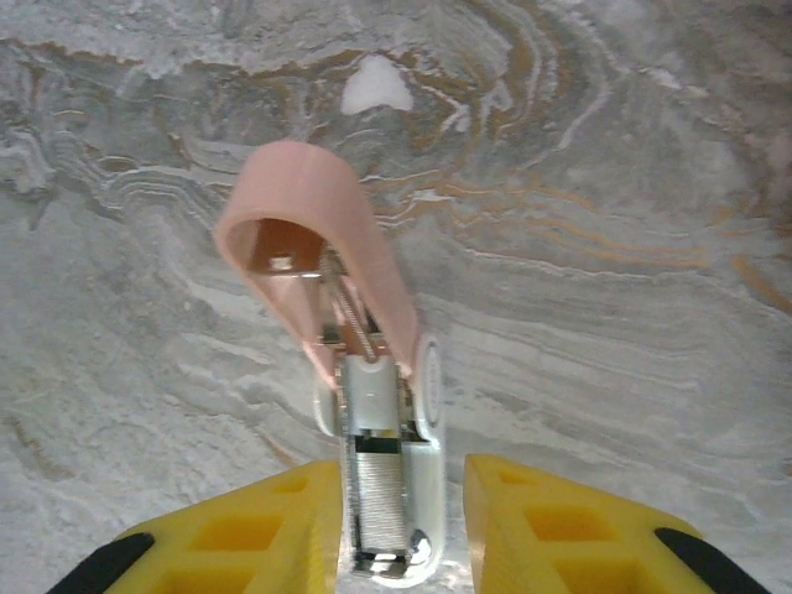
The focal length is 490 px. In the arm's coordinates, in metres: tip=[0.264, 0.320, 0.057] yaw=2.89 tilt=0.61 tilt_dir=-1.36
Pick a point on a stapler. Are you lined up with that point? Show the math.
Stapler: at (427, 408)
Going straight down, the gripper lands at: (434, 451)
Gap right in the image: about -0.001 m
Gap up in the image: about 0.010 m
Image right, in the arm's axes = (cos(yaw), sin(yaw)) = (cos(2.89), sin(2.89)) = (-0.969, 0.249)
Image up, in the arm's axes = (-sin(yaw), cos(yaw)) = (-0.249, -0.969)
Move = gap right * image right + gap up * image up = -0.001 * (-0.969, 0.249) + 0.010 * (-0.249, -0.969) = (-0.002, -0.010) m
New position = tip + move = (0.264, 0.320) + (-0.002, -0.010) = (0.262, 0.310) m
Length of the move = sqrt((-0.002)^2 + (-0.010)^2) = 0.010 m
Lined up (within 0.02 m)? 0.010 < 0.02, so yes
